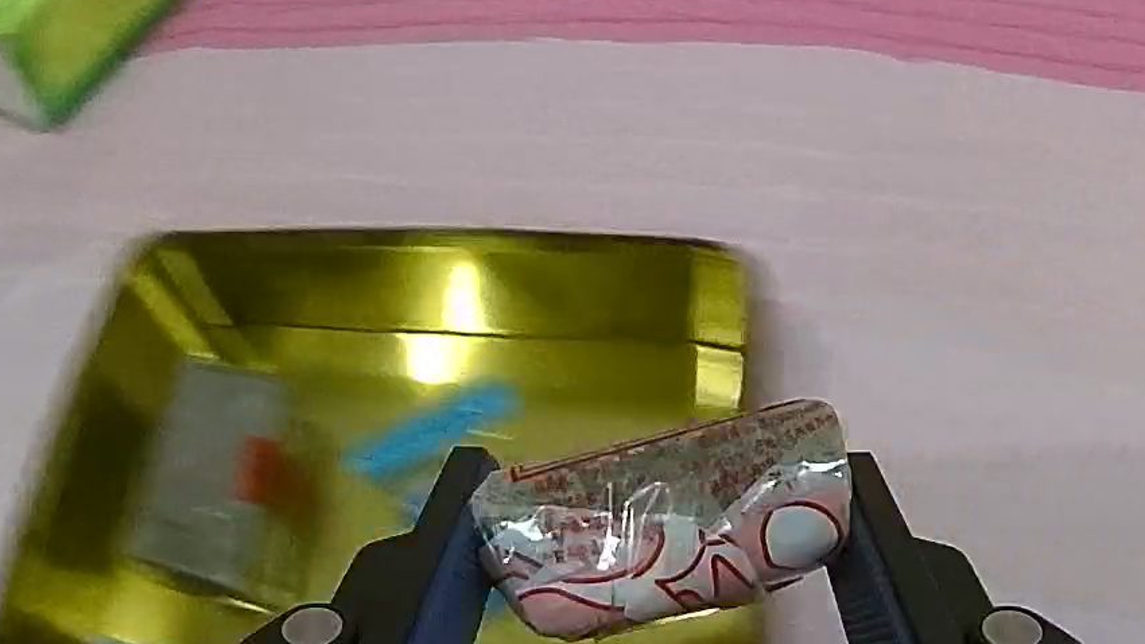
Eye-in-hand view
**How far does the pink-and-white snack extend at its longest?**
I'd put the pink-and-white snack at 0.048 m.

**what depth is the pink-and-white snack at**
0.101 m.

